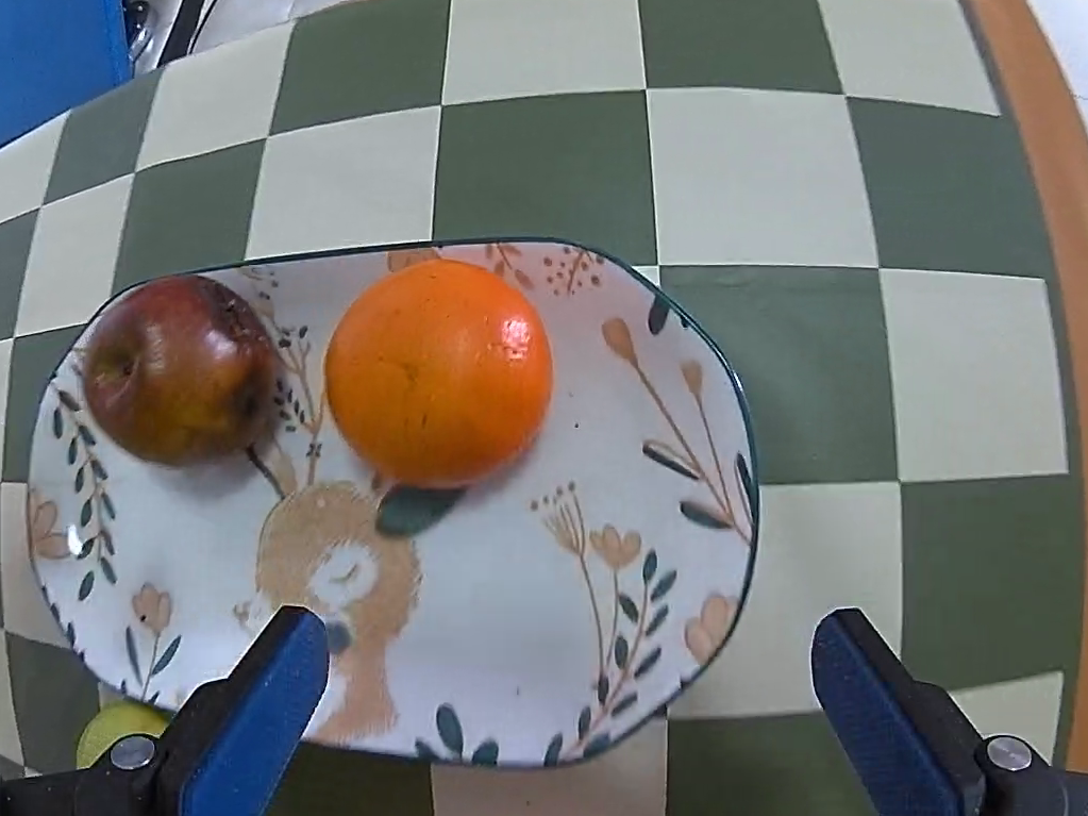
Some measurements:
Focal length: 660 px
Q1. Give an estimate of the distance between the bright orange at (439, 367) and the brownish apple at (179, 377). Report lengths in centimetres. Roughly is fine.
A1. About 8 centimetres.

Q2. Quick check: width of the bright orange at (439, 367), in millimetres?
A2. That'd be about 61 millimetres.

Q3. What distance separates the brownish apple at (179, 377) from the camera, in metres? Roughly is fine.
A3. Close to 0.16 metres.

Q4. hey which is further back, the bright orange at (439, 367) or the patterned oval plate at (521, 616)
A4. The patterned oval plate is the farther one.

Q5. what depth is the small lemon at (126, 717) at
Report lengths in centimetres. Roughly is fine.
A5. The small lemon at (126, 717) sits about 18 centimetres away.

